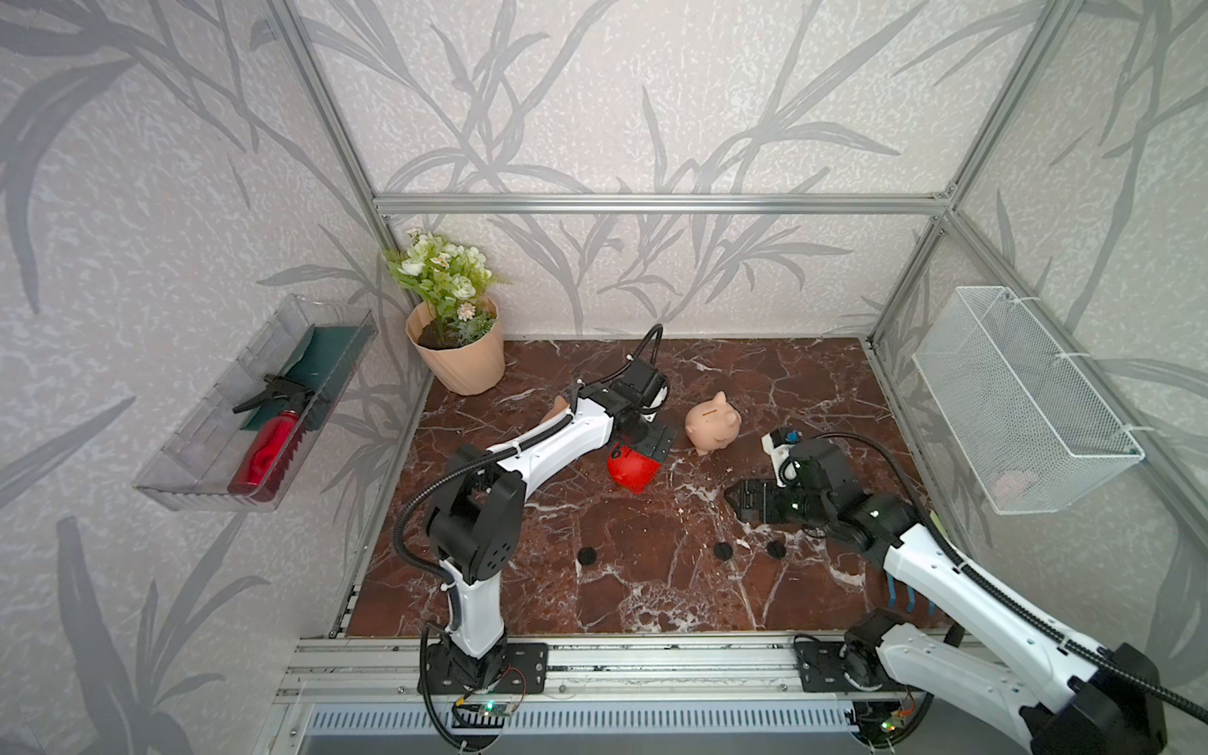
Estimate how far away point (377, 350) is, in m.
1.02
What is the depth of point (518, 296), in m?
1.17
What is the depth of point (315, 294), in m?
0.83
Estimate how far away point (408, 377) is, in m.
1.15
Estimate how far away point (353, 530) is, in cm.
92.9
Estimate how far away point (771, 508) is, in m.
0.70
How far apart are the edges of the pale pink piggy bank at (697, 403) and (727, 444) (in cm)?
10.7
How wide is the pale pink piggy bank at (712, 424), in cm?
12.0
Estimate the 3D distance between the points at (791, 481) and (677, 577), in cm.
29.0
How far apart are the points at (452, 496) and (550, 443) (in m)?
0.12
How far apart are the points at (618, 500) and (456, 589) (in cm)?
43.6
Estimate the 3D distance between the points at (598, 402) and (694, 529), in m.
0.40
